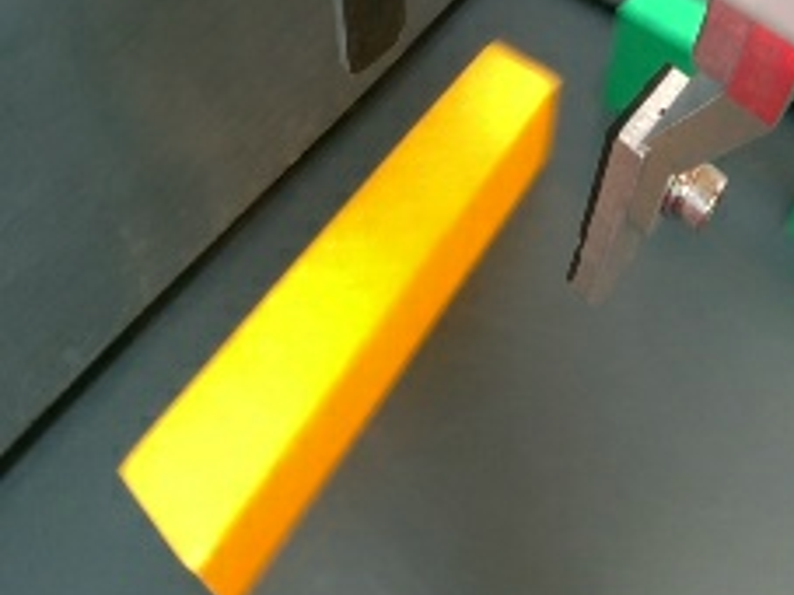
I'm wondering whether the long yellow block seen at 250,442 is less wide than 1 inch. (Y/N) N
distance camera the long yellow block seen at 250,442 16.7 centimetres or so.
